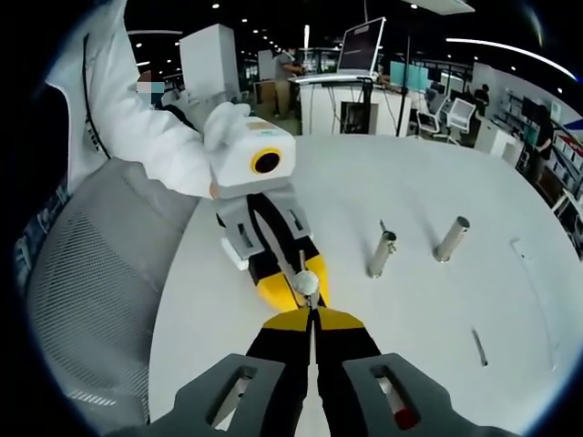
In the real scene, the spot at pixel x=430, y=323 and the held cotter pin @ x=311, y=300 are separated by 13.9 cm, point to point.
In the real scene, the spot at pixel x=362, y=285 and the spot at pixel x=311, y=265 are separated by 6.7 cm, point to point.
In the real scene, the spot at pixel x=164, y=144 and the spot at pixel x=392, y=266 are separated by 31.1 cm, point to point.
